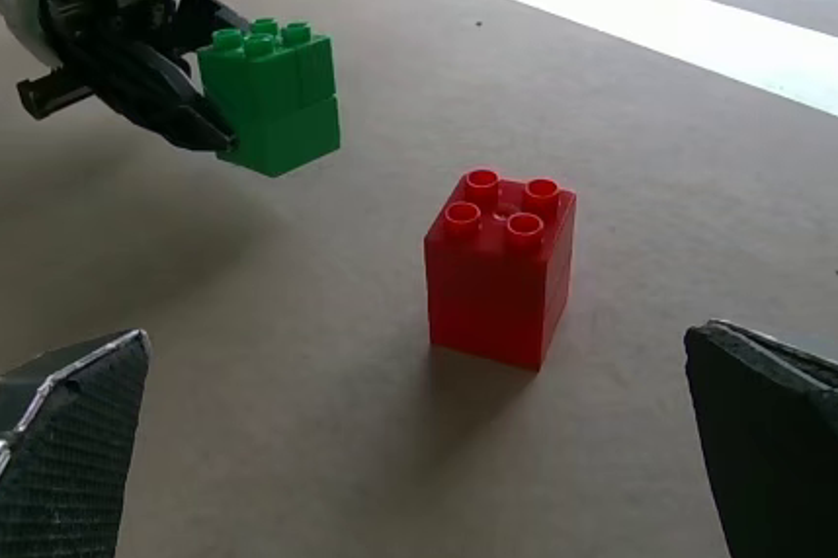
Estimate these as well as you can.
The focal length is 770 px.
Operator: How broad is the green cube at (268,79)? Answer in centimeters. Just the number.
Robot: 3.9
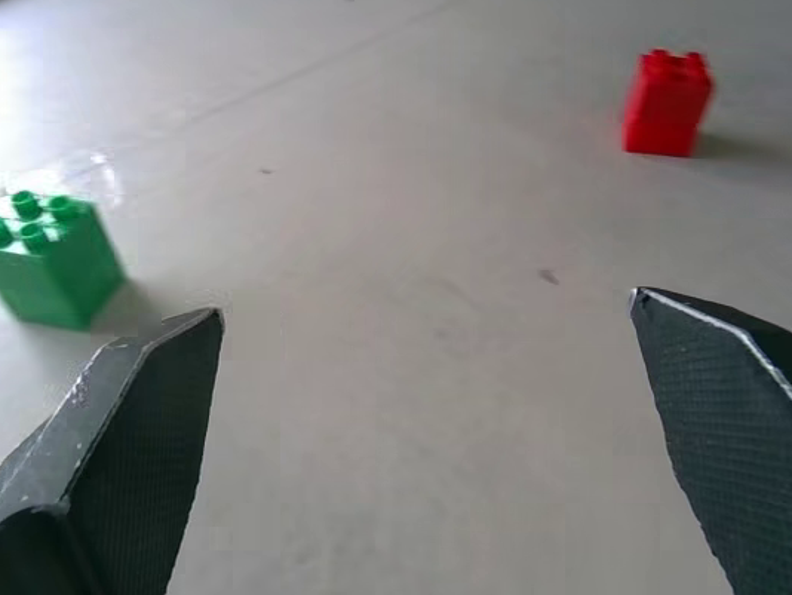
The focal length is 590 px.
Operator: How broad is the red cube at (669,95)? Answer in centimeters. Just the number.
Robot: 3.4
